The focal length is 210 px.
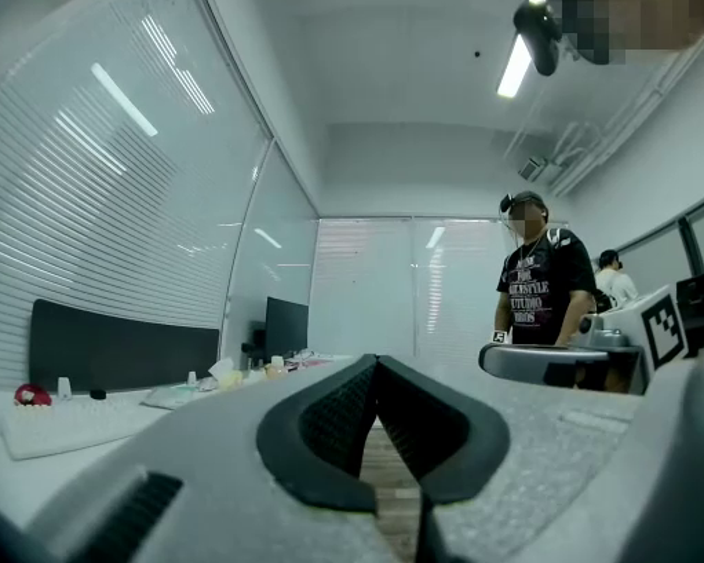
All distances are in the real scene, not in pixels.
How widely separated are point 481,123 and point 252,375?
3949 millimetres

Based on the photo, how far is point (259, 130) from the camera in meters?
1.20

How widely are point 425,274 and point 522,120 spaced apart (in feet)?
9.56

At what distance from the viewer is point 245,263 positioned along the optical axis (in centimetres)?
126.6

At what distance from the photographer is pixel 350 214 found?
101.59 inches

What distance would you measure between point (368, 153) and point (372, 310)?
2.22 meters

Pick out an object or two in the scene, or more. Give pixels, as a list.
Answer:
- keyboard [72, 427]
- bystander [539, 285]

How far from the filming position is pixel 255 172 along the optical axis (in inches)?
49.16

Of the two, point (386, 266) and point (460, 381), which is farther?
point (386, 266)

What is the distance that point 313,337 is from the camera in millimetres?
2335

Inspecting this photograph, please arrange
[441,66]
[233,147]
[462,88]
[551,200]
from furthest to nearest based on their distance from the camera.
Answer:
[551,200], [462,88], [441,66], [233,147]

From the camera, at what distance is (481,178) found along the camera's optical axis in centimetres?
243.6

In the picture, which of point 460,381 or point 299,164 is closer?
point 460,381

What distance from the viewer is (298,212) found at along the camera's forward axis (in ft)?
6.66

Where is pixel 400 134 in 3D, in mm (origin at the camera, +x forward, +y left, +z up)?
(2645, -704, 2255)

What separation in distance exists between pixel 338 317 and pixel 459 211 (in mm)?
2050

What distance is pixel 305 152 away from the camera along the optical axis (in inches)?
77.60

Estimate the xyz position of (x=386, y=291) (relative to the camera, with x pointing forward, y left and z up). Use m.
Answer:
(2.348, -0.390, -0.114)
